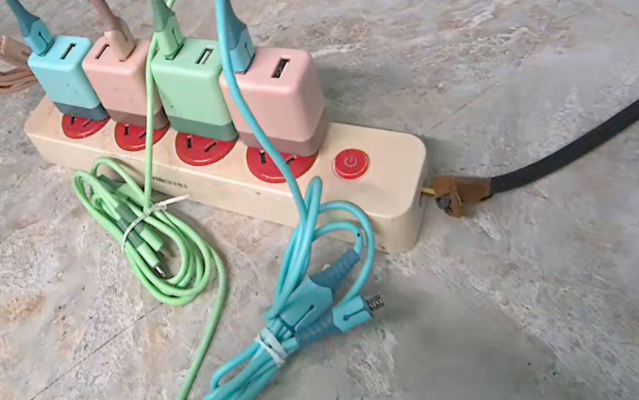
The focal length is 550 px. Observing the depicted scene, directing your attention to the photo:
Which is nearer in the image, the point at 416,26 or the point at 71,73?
the point at 71,73

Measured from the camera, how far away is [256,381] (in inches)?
9.35

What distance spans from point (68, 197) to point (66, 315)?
0.077 meters

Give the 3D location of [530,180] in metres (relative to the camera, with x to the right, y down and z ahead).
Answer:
(0.092, -0.011, 0.292)

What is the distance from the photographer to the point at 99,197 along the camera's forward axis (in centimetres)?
29.4

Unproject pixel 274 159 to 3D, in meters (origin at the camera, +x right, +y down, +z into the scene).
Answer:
(-0.022, -0.018, 0.258)

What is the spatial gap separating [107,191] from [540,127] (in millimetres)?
224

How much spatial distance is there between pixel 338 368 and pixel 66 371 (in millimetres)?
132

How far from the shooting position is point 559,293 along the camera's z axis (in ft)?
0.870

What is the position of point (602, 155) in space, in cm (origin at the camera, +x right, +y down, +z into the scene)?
(12.3, -2.2, 29.8)

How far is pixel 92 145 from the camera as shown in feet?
1.024

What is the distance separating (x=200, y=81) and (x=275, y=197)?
6.5cm

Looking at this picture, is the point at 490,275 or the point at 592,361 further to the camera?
the point at 490,275

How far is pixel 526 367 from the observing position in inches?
9.86

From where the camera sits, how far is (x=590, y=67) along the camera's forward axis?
12.89 inches

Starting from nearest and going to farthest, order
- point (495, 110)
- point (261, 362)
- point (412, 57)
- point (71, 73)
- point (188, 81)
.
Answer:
point (261, 362) → point (188, 81) → point (71, 73) → point (495, 110) → point (412, 57)

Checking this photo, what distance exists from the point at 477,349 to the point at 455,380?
15mm

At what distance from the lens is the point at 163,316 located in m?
0.274

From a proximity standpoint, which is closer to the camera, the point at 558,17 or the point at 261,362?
the point at 261,362

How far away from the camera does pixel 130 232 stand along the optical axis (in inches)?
11.23

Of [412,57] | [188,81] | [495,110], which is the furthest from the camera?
[412,57]

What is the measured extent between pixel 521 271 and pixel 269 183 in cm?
11.1

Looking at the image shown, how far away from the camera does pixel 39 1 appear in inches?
18.54
